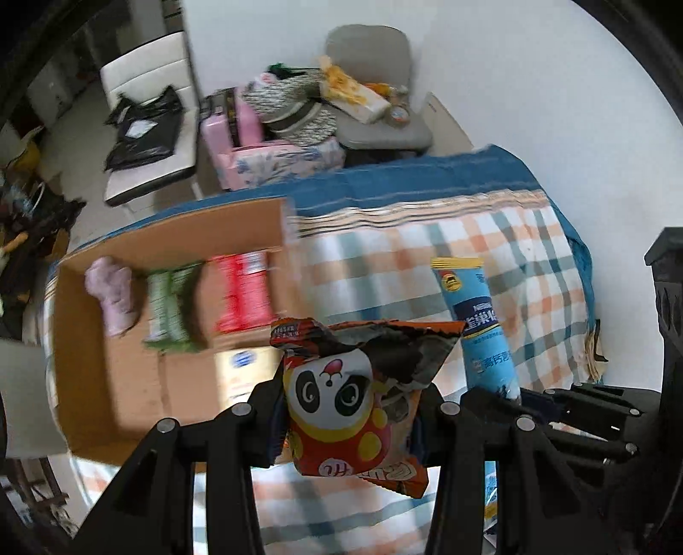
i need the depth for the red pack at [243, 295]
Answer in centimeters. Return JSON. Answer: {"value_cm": 29.0}
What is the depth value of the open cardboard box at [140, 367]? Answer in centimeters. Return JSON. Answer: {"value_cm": 26.7}
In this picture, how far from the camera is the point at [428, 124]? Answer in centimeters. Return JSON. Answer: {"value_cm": 92.5}
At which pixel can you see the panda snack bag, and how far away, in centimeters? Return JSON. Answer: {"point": [342, 397], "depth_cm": 7.0}
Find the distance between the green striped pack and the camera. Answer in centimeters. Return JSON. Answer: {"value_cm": 25.8}
